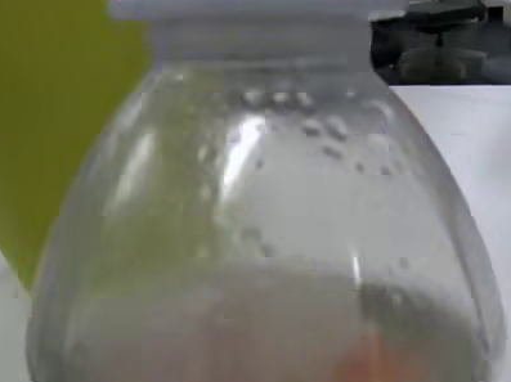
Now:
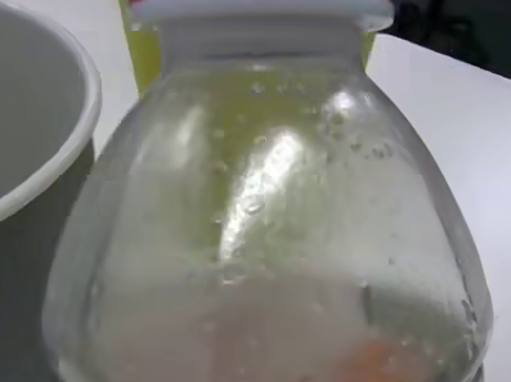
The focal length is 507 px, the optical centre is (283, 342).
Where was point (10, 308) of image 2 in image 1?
out of view
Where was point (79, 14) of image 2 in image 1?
out of view
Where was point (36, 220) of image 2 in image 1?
out of view
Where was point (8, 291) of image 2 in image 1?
out of view
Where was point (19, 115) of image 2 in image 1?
out of view
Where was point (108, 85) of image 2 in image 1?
out of view
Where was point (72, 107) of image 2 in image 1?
out of view
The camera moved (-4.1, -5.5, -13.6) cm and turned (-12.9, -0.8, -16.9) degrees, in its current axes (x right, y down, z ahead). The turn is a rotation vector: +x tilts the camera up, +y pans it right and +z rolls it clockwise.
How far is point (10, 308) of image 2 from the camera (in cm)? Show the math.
Match in image 1: out of view, so can't triangulate
Depth: about 18.8 cm
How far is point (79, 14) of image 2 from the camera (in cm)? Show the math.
Match in image 1: out of view, so can't triangulate
Depth: about 74.6 cm
